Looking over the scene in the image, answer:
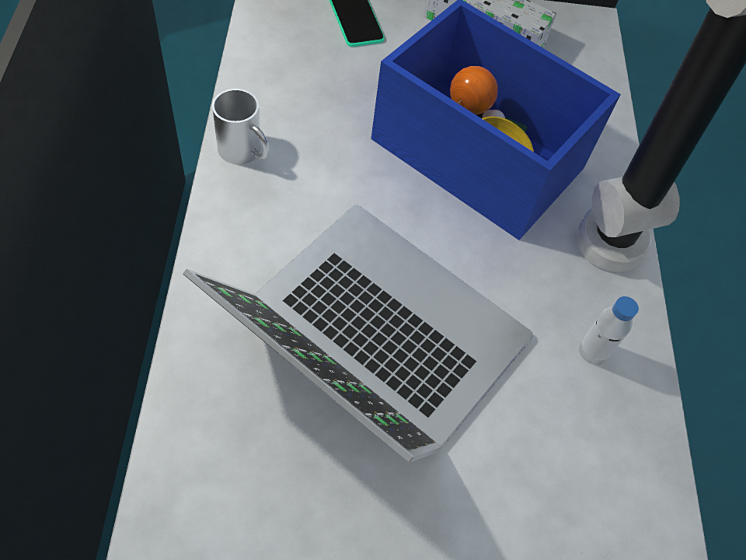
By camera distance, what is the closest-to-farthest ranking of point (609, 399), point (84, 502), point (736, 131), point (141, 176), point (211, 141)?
point (609, 399) < point (211, 141) < point (84, 502) < point (141, 176) < point (736, 131)

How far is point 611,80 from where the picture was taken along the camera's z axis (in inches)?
55.42

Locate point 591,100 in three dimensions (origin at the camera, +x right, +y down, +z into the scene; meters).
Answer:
(0.333, -0.273, 1.174)

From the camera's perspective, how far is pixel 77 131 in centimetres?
121.9

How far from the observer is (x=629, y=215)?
1.078m

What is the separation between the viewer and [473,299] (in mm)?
1121

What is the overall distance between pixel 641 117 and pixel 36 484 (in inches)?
76.94

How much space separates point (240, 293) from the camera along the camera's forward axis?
1.003 meters

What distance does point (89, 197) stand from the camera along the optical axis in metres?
1.309

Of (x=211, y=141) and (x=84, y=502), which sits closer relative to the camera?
(x=211, y=141)

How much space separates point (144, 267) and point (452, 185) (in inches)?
32.47

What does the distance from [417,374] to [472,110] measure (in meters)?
0.441

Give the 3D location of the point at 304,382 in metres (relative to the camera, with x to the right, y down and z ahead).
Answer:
(-0.093, 0.138, 1.043)

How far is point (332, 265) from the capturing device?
1130 millimetres

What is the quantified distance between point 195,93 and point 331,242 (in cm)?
127.7

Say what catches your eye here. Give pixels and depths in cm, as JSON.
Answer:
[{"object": "mug", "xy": [239, 134], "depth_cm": 117.0}]

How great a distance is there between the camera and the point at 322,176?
1231mm

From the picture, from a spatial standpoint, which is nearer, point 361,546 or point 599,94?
point 361,546
